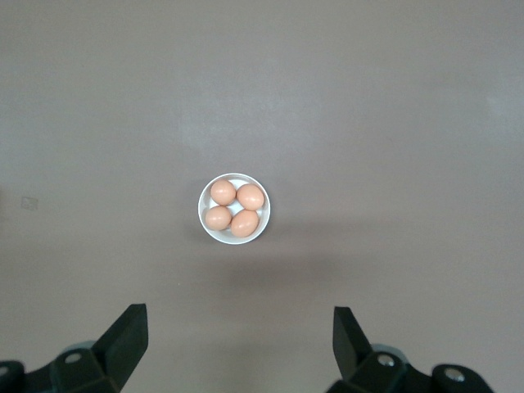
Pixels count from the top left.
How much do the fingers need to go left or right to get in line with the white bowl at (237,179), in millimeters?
31mm to the left.
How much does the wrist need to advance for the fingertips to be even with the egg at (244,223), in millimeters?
356mm.
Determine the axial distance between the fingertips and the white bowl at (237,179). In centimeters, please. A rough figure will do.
39cm.
